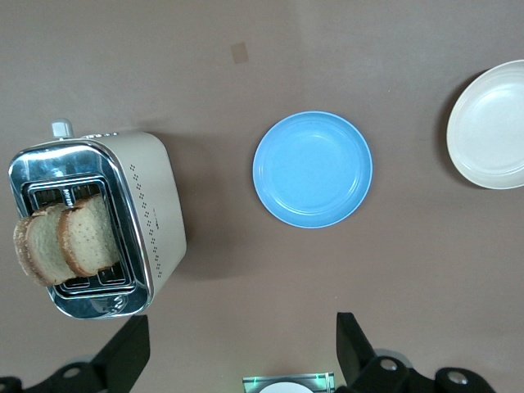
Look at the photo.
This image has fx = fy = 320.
To get the tool pointing straight at the toaster at [151, 218], which way do I go and by how much (millimetres)? Return JSON. Count right and up as positive. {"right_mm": -150, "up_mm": 11}
To get the tool pointing straight at the blue plate at [313, 169], which way do I go and by how much (millimetres)? Return JSON. Count right and up as positive. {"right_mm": 92, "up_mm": 80}
Is the gripper going to be short of the toaster at [151, 218] even after moving 500 mm in the direction it points? Return JSON. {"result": false}
Please report the distance between the lens and the blue plate at [313, 169]. In millimetres, please. Return JSON. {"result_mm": 543}
